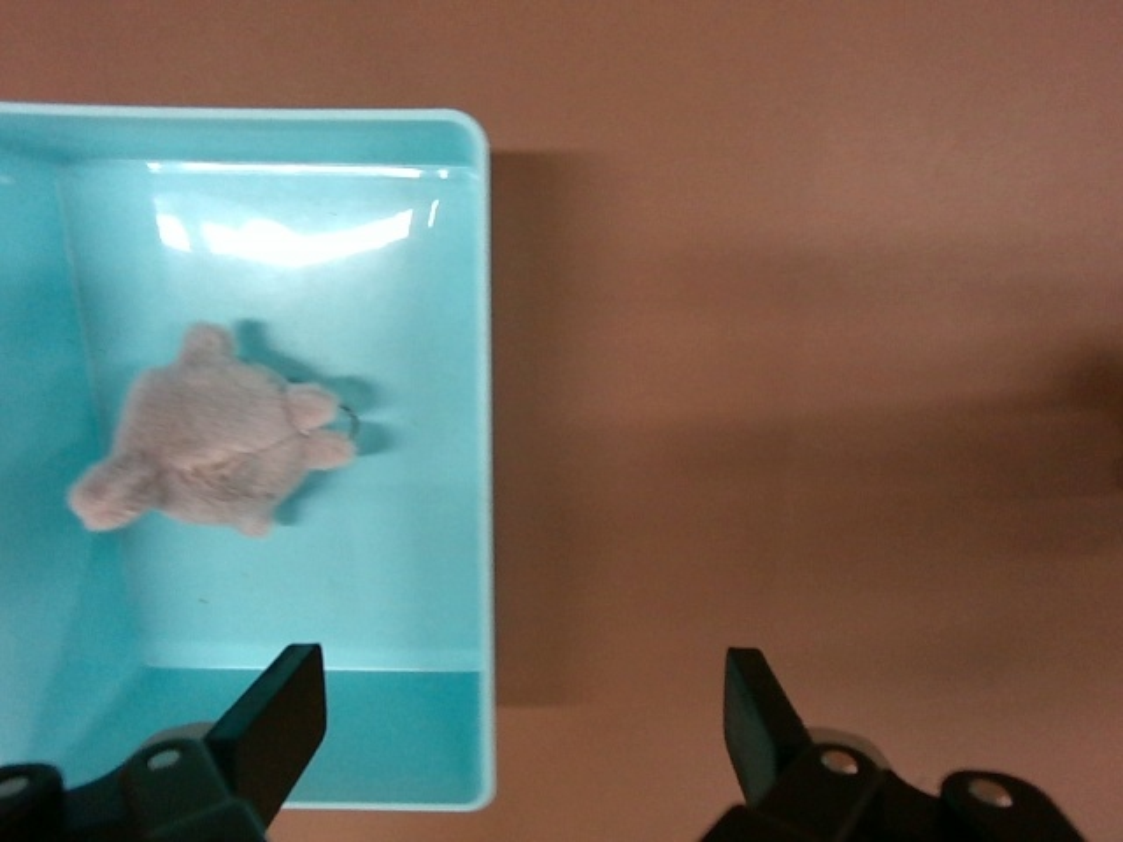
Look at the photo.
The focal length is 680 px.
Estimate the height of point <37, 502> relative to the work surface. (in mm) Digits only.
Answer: 47
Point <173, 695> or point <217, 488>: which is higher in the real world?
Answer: point <217, 488>
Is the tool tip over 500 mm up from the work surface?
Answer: no
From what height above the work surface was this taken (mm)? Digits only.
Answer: 372
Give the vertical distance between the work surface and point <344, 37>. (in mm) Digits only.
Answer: 0
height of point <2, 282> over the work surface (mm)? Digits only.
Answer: 41
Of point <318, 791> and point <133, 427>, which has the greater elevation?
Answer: point <318, 791>
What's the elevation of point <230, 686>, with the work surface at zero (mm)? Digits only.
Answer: 15
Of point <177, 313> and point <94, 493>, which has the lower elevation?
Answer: point <177, 313>
